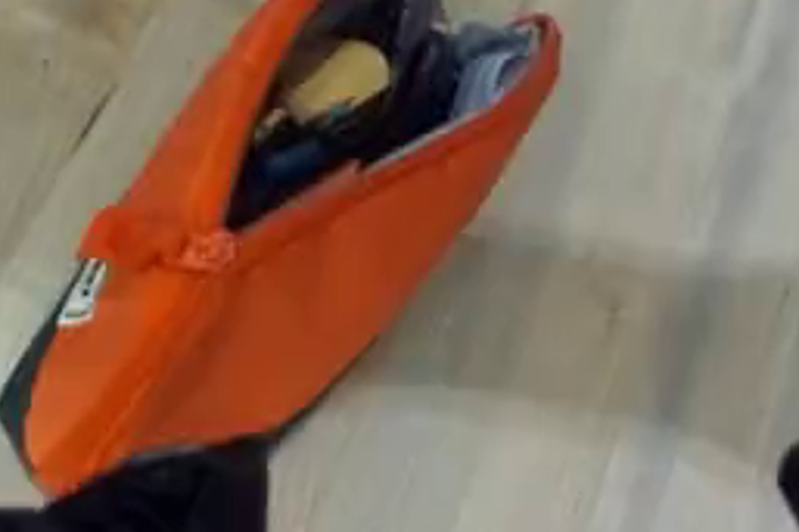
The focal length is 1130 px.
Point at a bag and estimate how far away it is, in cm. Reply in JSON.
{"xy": [262, 250], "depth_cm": 31.5}
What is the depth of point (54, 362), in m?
0.348
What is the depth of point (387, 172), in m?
0.328
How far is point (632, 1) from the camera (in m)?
0.485
